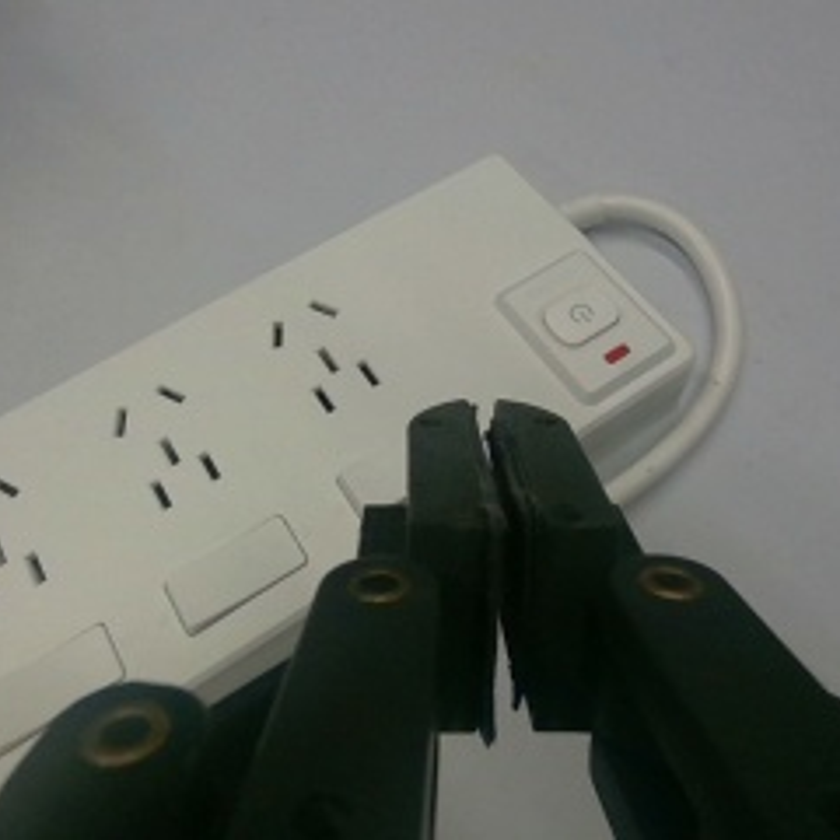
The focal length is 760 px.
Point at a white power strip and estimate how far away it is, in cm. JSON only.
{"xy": [99, 551], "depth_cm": 17.1}
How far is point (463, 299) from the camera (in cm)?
19.6
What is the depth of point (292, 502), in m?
0.174
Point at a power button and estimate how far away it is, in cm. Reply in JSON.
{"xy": [582, 313], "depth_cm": 18.9}
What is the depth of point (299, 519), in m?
0.172
